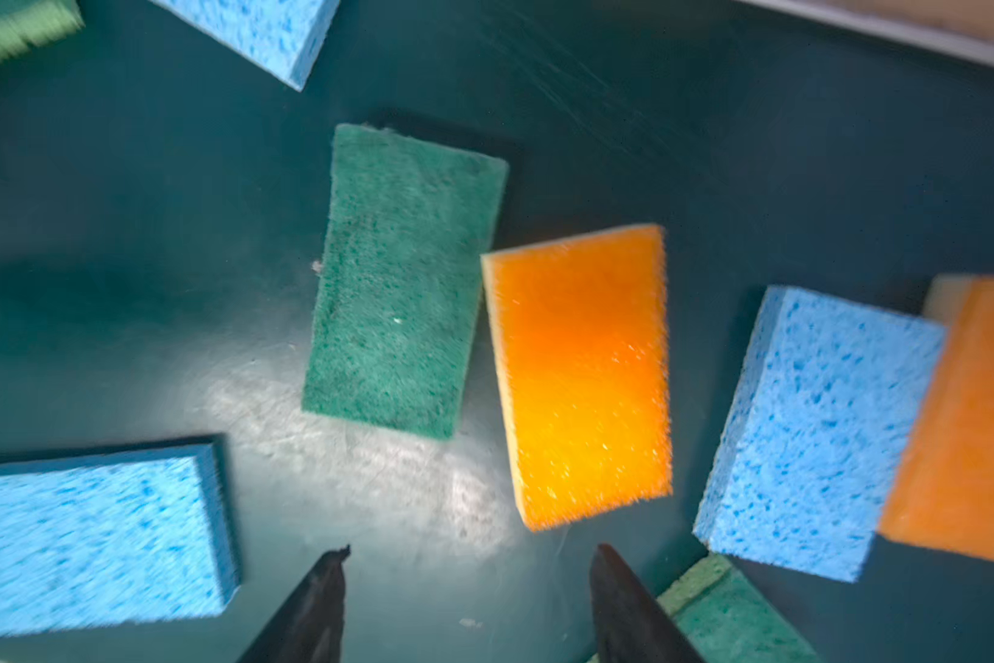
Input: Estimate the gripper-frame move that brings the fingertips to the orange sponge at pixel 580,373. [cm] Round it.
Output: Relative to the jaws and in their own frame, the orange sponge at pixel 580,373 is 5 cm to the right, 0 cm up and 9 cm forward.
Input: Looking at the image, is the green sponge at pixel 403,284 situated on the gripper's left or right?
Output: With respect to the fingers, the green sponge at pixel 403,284 is located on the left.
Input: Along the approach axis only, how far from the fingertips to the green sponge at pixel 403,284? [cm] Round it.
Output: The gripper's remaining advance to be level with the green sponge at pixel 403,284 is 10 cm.
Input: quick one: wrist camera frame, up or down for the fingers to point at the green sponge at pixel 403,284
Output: For pointing at the green sponge at pixel 403,284, the required shift in the wrist image is up.
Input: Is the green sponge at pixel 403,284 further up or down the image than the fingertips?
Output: In the image, the green sponge at pixel 403,284 appears further up.
